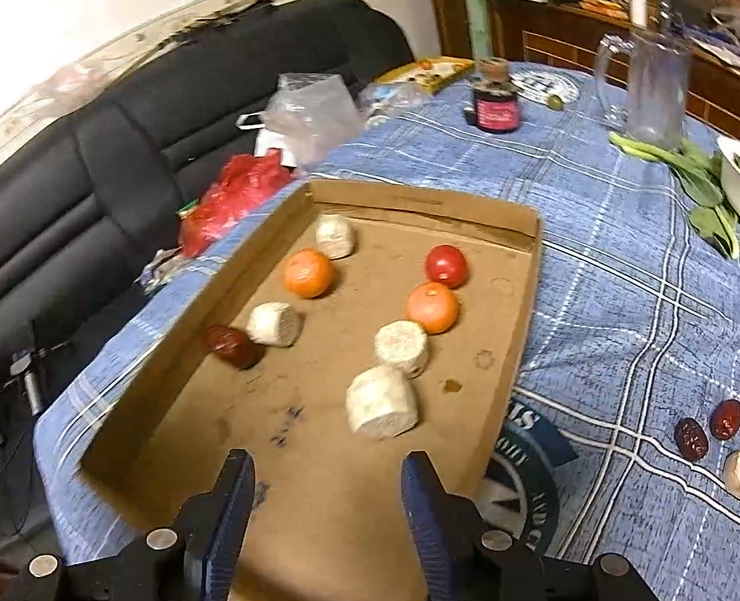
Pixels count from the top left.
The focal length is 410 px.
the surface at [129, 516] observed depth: 6.5 in
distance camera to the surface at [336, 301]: 11.6 in
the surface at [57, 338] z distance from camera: 32.8 in
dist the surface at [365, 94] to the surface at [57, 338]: 40.8 in
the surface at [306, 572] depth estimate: 6.8 in
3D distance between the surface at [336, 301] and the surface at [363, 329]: 1.3 in
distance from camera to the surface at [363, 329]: 10.8 in
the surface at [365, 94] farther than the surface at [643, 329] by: 31.3 in
